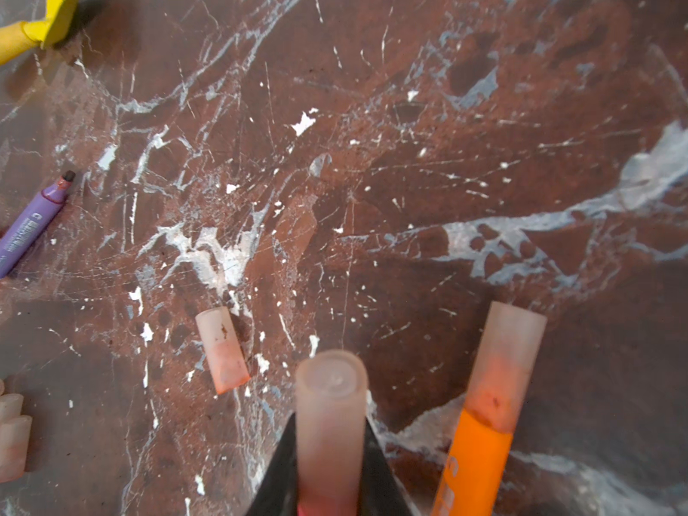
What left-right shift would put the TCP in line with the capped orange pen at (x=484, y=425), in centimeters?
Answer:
Right: 5.1 centimeters.
